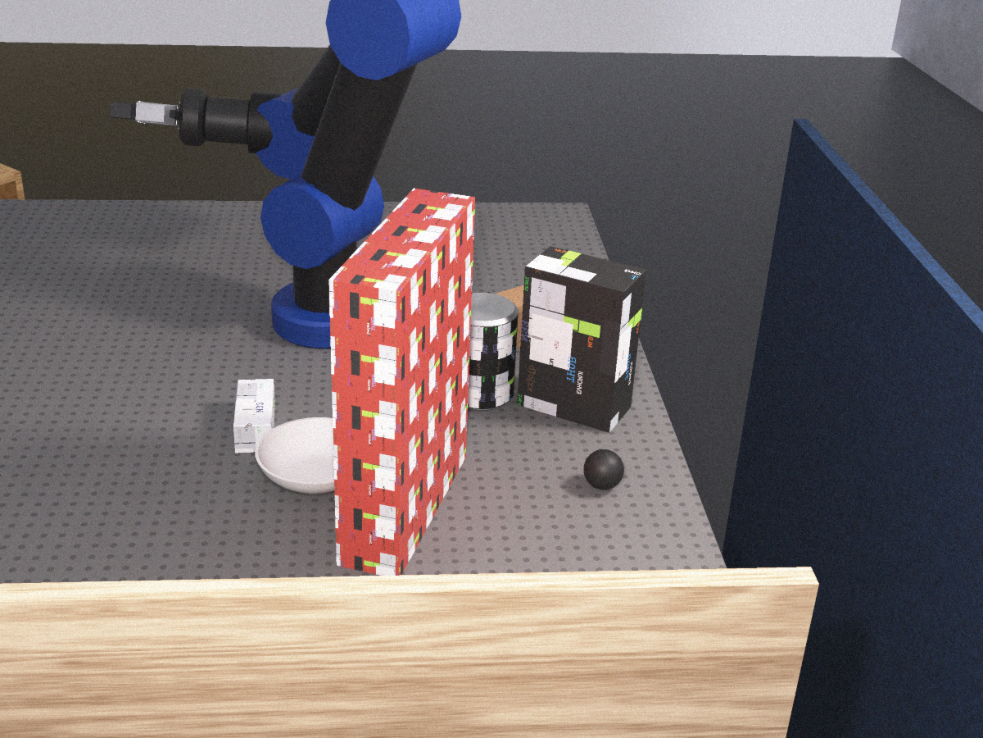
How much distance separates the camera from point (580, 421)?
1341 mm

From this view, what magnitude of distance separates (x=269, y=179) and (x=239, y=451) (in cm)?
316.1

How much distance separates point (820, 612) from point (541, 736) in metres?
0.877

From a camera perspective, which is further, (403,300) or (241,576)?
(241,576)

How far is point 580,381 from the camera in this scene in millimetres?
1319

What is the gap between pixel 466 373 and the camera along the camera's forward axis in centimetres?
122.0

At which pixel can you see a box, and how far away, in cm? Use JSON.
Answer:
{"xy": [579, 337], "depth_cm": 129.5}

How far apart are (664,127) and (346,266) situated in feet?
13.515

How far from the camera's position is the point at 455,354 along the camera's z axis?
116.4 centimetres

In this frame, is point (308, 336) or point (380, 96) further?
point (308, 336)

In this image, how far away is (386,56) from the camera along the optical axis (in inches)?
49.31

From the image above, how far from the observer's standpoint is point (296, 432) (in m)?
1.269

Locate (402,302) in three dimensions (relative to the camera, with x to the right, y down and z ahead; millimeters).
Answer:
(-69, -51, 977)

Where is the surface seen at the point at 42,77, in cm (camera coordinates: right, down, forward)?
(-185.2, -120.0, 518.1)

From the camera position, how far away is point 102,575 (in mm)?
1097

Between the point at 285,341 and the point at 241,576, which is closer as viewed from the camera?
the point at 241,576

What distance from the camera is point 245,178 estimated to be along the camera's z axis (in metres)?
4.306

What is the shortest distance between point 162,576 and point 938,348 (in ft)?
2.801
